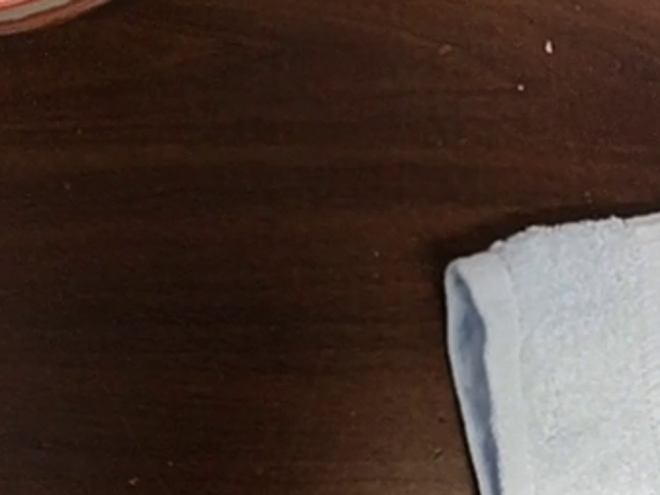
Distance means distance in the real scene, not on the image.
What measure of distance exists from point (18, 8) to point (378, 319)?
0.129m

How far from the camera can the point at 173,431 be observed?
0.585 feet

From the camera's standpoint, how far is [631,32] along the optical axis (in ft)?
0.738

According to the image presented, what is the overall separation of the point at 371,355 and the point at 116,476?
0.082 m

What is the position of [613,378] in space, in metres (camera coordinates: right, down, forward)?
(0.087, 0.040, 0.187)

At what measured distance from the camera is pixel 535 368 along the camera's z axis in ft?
0.613

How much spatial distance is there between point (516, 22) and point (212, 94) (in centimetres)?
10.8

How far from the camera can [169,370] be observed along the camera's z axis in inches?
7.14

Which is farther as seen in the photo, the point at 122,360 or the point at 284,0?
the point at 284,0

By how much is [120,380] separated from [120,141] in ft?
0.230

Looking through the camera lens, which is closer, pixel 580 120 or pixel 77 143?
pixel 77 143

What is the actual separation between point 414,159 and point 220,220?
0.204 ft

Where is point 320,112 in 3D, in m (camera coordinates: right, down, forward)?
(-0.003, -0.042, 0.202)

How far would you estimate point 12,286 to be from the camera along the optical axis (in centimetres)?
18.0

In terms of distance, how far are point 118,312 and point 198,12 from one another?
9.7cm

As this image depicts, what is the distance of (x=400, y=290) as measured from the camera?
0.194 m

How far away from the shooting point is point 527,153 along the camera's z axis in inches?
8.21

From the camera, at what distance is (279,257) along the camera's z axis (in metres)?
0.192

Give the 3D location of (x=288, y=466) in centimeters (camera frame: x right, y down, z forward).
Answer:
(-1.3, 6.2, 18.0)

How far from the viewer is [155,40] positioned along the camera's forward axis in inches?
7.84
